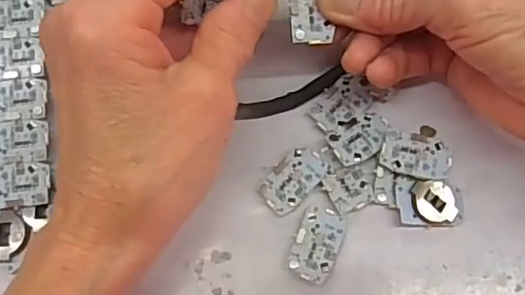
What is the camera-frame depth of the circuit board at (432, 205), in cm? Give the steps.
Edges: (395, 202), (460, 202)
Actual size parallel to the image plane ≈ 2.7 cm
Size in the image = 460 - 395 = 65 px
Focal length ≈ 600 px
Distance = focal length * actual size / size in the image = 600 * 2.7 / 65 = 24.9 cm
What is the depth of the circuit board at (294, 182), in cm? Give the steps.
Edges: (267, 206), (320, 152)
Actual size parallel to the image plane ≈ 3.2 cm
Size in the image = sqrt((320 - 267)^2 + (206 - 152)^2) = 76 px
Distance = focal length * actual size / size in the image = 600 * 3.2 / 76 = 25.3 cm
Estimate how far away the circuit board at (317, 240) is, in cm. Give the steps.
Edges: (330, 208), (304, 281)
Actual size parallel to the image plane ≈ 3.2 cm
Size in the image = sqrt((330 - 304)^2 + (281 - 208)^2) = 77 px
Distance = focal length * actual size / size in the image = 600 * 3.2 / 77 = 24.9 cm
